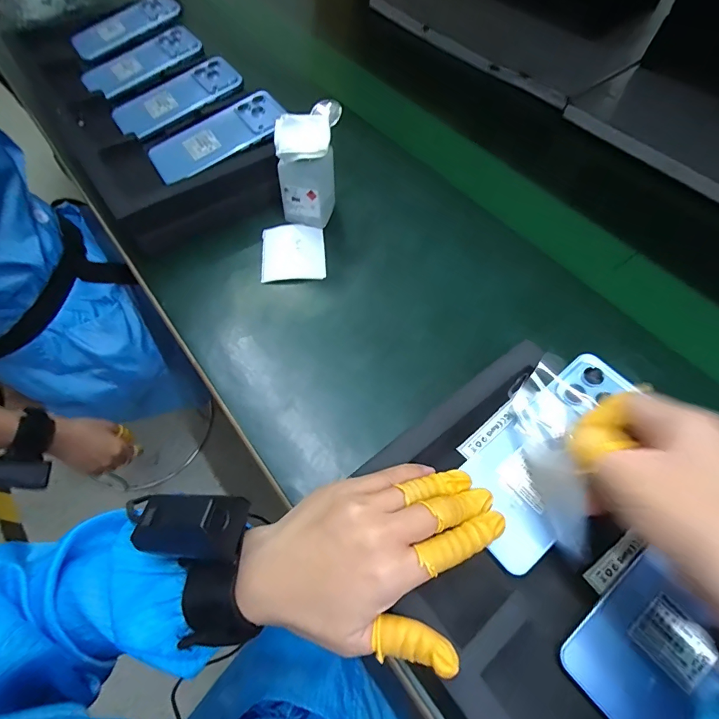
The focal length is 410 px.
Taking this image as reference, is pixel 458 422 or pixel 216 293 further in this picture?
pixel 216 293

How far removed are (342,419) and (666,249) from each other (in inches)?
28.13

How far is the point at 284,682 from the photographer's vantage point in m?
0.358

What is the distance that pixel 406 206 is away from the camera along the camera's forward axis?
48.5 cm

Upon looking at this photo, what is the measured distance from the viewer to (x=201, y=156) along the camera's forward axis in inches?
18.11

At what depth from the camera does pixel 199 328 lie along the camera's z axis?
43.1 centimetres

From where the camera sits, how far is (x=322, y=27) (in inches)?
44.22

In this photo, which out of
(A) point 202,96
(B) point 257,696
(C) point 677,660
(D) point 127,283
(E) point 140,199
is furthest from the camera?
(D) point 127,283

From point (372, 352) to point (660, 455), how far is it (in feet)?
0.831

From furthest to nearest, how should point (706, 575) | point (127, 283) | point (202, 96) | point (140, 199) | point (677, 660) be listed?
point (127, 283)
point (202, 96)
point (140, 199)
point (677, 660)
point (706, 575)

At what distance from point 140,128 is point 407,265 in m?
0.369

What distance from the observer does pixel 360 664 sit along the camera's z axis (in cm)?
39.9

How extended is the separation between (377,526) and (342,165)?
460 millimetres

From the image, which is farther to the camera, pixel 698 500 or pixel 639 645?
pixel 639 645

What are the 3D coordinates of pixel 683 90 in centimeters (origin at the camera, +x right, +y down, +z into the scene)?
(51.5, -42.8, 64.8)

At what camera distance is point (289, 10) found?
0.946 metres

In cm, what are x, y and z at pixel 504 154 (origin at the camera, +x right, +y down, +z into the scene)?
(29.3, -41.3, 82.1)

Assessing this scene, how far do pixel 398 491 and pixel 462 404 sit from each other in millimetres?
94

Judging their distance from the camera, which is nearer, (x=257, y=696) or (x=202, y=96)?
(x=257, y=696)

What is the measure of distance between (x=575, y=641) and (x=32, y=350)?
28.50 inches

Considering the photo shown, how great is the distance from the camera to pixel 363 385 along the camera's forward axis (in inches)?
15.26

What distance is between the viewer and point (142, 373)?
66.5cm

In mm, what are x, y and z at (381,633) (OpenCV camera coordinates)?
(12, 155, 230)
